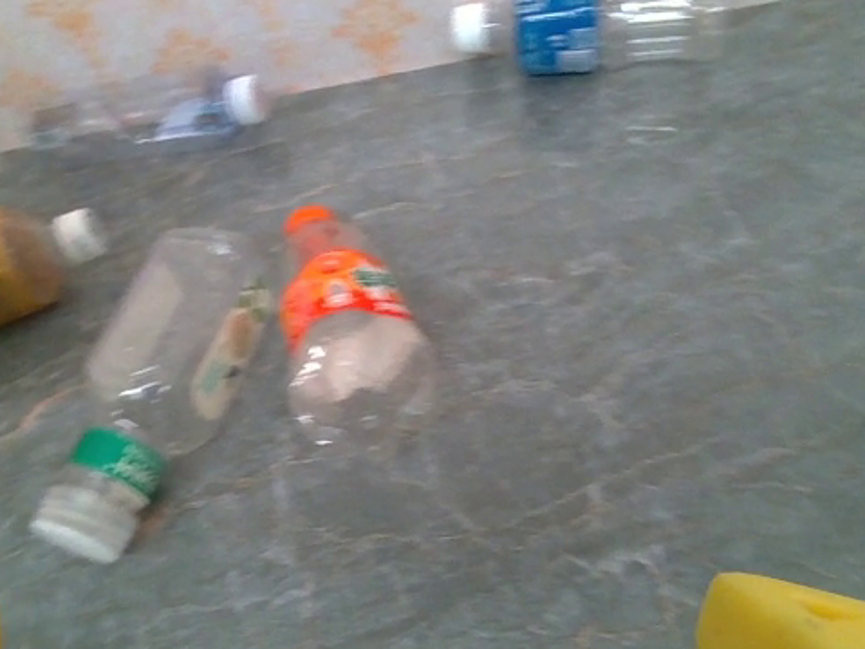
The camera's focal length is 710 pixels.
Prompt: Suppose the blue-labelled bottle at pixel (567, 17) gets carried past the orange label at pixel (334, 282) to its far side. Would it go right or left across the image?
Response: left

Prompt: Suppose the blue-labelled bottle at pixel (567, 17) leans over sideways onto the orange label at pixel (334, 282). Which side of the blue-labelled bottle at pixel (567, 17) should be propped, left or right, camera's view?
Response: left

